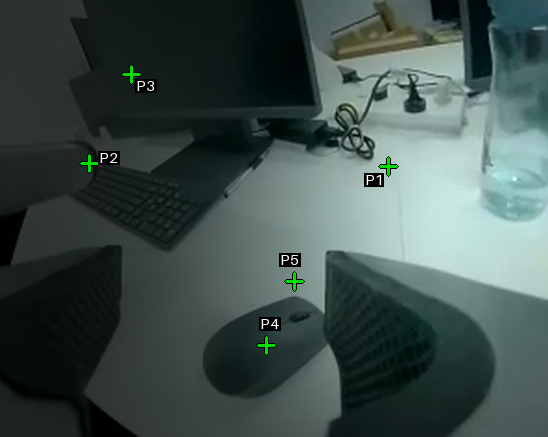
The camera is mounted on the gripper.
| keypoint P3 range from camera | 18.8 inches |
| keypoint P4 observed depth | 9.1 inches |
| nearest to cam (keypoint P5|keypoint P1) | Keypoint P5 |
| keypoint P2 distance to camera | 4.4 inches |
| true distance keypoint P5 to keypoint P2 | 9.5 inches |
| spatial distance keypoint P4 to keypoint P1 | 12.3 inches |
